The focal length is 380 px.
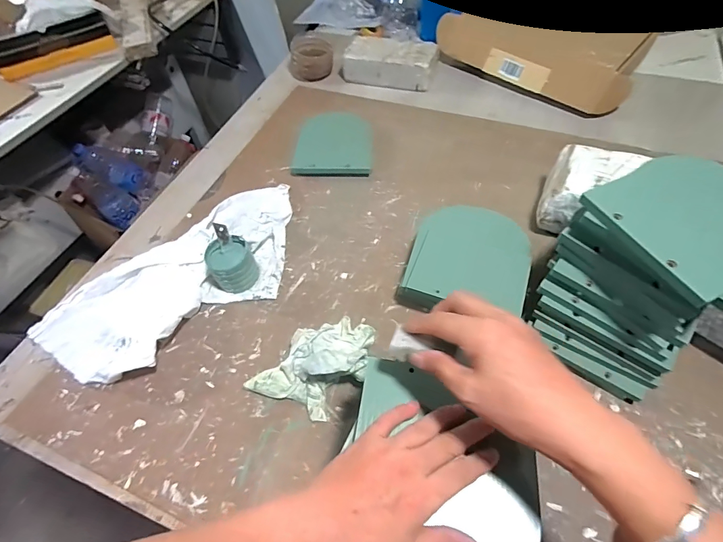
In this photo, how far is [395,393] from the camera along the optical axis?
0.342m

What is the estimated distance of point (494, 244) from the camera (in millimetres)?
534

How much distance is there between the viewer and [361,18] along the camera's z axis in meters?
1.117

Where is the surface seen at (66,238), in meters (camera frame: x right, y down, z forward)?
(-1.153, -0.125, 1.471)

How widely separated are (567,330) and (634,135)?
1.735 feet

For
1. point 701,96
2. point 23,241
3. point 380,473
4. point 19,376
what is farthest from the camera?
point 23,241

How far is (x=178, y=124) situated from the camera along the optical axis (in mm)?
1783

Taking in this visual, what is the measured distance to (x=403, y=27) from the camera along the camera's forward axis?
1.049m

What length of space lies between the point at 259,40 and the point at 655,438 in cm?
157.4

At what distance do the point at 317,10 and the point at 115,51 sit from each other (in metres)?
0.613

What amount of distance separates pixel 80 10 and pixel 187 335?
3.638 ft

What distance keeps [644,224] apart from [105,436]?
0.659 m

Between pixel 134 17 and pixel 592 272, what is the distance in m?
1.444

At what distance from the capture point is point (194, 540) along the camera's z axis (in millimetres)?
243

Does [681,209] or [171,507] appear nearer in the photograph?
[681,209]

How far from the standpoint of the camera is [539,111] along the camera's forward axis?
0.826m

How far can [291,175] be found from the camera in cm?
73.6

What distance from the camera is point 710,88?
2.814 ft

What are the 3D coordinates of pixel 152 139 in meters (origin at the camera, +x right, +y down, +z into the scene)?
(-0.823, -0.518, 1.482)

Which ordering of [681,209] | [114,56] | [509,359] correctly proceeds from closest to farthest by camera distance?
[509,359]
[681,209]
[114,56]

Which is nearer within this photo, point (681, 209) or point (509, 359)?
point (509, 359)

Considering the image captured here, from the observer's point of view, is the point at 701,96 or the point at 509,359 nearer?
the point at 509,359

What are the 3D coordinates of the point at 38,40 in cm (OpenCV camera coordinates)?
(-87.9, -62.7, 102.3)
